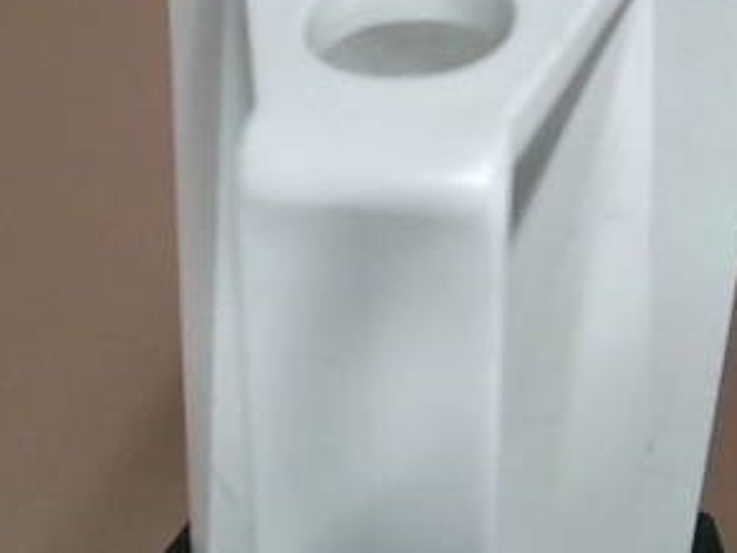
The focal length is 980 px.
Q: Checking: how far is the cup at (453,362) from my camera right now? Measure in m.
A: 0.102 m
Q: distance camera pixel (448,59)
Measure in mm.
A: 107 mm
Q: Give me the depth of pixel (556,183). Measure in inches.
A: 4.4 in
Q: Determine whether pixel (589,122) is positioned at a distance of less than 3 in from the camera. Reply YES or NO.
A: NO
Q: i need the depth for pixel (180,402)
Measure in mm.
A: 596 mm
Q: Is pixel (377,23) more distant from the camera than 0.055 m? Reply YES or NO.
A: YES
